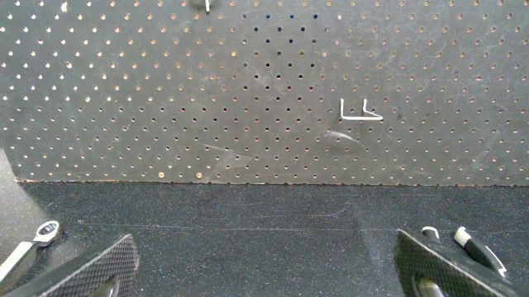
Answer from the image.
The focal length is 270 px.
<question>Suppose the picture is shown in a mirror. Does the pegboard at (162, 91) then appear on the right?
a. yes b. no</question>
<answer>a</answer>
<question>If a perception system reported the wrench at (48, 231)'s side relative to the gripper in the camera view without error, which side would it report, right or left?
a. right b. left</question>
<answer>b</answer>
